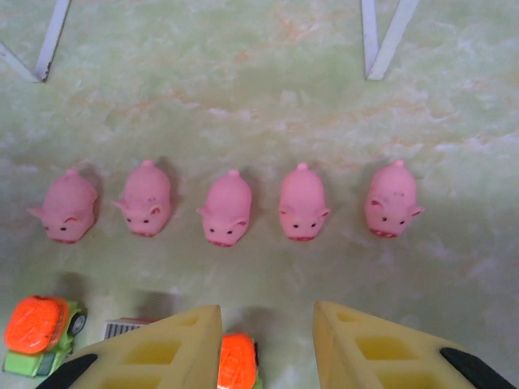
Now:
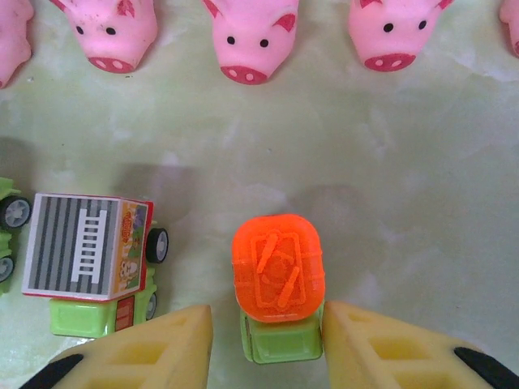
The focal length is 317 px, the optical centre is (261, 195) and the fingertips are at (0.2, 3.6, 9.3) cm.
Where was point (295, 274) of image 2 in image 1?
[239, 369]
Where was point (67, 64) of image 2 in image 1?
[115, 228]
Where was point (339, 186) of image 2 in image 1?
[274, 309]
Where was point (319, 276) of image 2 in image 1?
[252, 370]
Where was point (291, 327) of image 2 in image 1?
out of view
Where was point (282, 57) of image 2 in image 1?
[240, 235]
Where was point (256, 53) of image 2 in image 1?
[225, 236]
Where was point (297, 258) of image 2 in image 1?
[240, 360]
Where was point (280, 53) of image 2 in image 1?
[239, 234]
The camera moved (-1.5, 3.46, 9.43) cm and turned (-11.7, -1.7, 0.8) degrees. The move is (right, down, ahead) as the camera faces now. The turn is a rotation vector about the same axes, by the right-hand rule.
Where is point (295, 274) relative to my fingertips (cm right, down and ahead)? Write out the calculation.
In image 1: (239, 369)
Lens distortion: small
With the camera's turn undone = (239, 369) rotated by (11.7, 1.7, -0.8) degrees = (252, 292)
Disparity in x = 252 - 295 = -43 px
Pixels from centre = 252 - 261 = -9 px
Depth = (focal length · move right - pixels from centre · move ahead) / disparity = (317 · (-1.5) - (-9) · 9.43) / (-43) = (-475.5 - (-84.87)) / (-43) = -390.63 / (-43) = 9.1 cm
Right of the camera = (x - centre x) · depth / focal length = (295 - 261) · 9.1 / 317 = 1.0 cm
Down from the camera = (y - centre y) · depth / focal length = (274 - 195) · 9.1 / 317 = 2.3 cm
Offset = (right, down, depth) - fingertips = (1.0, 2.3, 9.1) - (0.2, 3.6, 9.3) = (0.8, -1.3, -0.2) cm
Between the fingers? maybe
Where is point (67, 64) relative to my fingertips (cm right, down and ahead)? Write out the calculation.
In image 1: (115, 228)
Lens distortion: small
With the camera's turn undone = (115, 228) rotated by (11.7, 1.7, -0.8) degrees = (126, 165)
Disparity in y = 165 - 64 = 101 px
Pixels from centre = 165 - 195 = -30 px
Depth = (focal length · move down - pixels from centre · move ahead) / disparity = (317 · 3.46 - (-30) · 9.43) / 101 = (1096.82 - (-282.9)) / 101 = 1379.72 / 101 = 13.7 cm
Right of the camera = (x - centre x) · depth / focal length = (67 - 261) · 13.7 / 317 = -8.4 cm
Down from the camera = (y - centre y) · depth / focal length = (64 - 195) · 13.7 / 317 = -5.7 cm
Offset = (right, down, depth) - fingertips = (-8.4, -5.7, 13.7) - (0.2, 3.6, 9.3) = (-8.6, -9.3, 4.4) cm
Between the fingers? no
